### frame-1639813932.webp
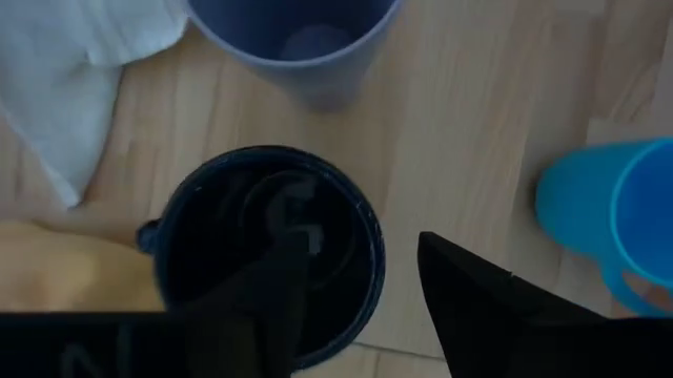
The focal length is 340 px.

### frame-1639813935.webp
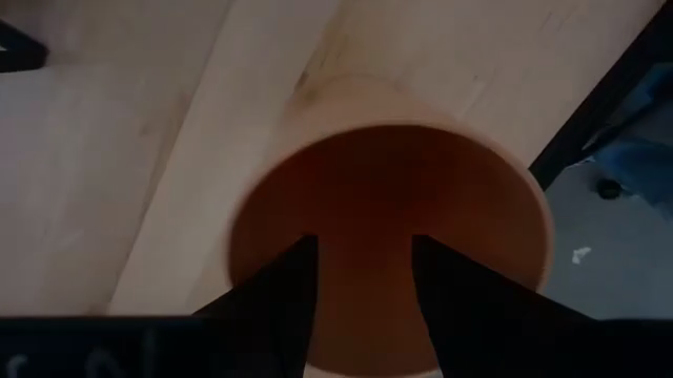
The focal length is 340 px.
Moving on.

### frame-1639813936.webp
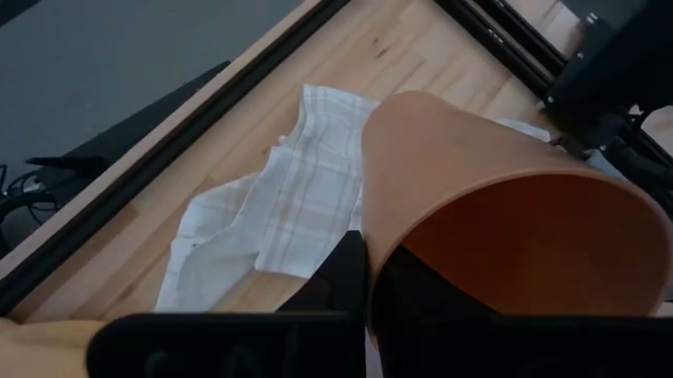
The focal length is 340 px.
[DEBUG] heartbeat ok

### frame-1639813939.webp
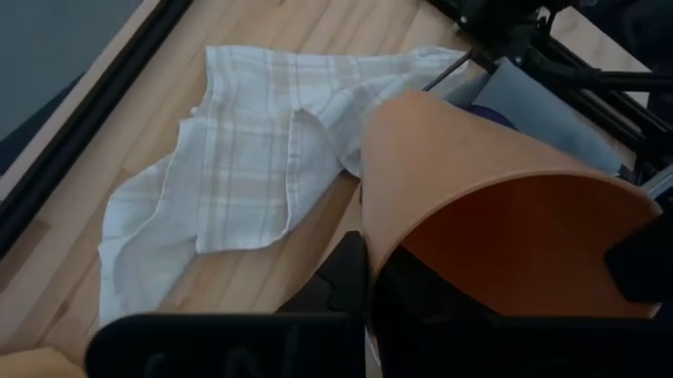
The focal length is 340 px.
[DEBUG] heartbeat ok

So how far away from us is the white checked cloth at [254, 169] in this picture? 34.4 cm.
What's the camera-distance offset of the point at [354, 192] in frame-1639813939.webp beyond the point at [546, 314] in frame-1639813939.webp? by 27.9 cm
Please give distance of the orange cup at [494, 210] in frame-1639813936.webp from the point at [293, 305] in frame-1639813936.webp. It comes to 11.5 cm.
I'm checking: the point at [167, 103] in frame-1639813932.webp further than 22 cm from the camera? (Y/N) Y
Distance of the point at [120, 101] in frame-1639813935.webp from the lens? About 19.1 cm from the camera.
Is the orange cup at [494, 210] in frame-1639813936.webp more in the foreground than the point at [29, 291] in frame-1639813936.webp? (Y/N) Y
